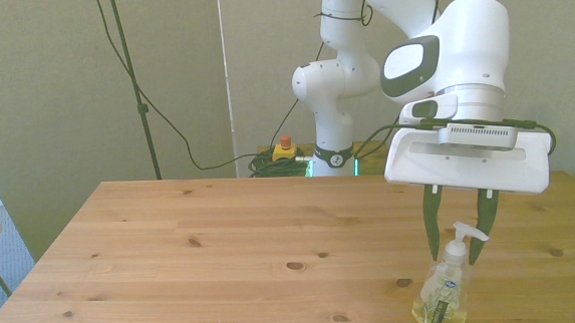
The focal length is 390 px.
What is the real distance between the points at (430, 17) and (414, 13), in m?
0.028
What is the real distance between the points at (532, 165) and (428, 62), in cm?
18.5
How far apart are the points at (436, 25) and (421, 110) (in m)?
0.133
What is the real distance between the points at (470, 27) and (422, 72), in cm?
7.4
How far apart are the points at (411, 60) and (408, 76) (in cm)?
2.1
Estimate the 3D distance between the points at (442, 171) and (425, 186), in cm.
2.8
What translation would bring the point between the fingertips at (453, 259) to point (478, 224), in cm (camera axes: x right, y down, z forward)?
2.6, -4.7, -1.4
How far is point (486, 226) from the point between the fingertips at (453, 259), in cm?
5.9
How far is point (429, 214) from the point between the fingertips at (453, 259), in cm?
6.7
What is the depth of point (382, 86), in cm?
59.6
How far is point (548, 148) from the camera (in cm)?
48.5
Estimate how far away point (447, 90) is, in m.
0.508
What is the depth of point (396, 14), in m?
0.691
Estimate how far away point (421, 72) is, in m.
0.535
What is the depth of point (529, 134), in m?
0.492
